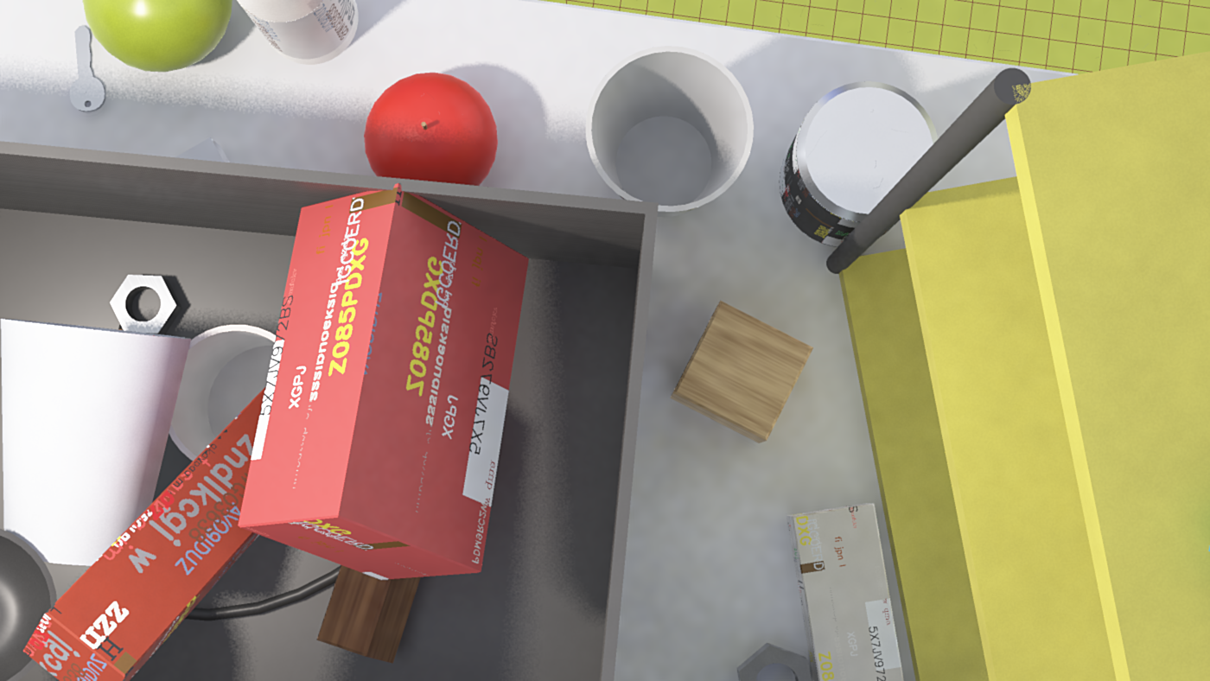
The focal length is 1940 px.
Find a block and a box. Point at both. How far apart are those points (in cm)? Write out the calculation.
Block: pixel (741, 372), depth ~ 104.4 cm
Box: pixel (387, 388), depth ~ 86.4 cm
Gap across the image ~ 17.1 cm
Depth gap = 104.4 - 86.4 = 18.0 cm
Distance = sqrt(gap across the image**2 + depth gap**2) = sqrt(17.1**2 + 18.0**2) = 24.8 cm
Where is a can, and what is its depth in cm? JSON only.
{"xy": [851, 156], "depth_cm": 99.9}
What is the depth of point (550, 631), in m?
1.086
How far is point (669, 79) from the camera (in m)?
1.045
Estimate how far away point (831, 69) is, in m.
1.114
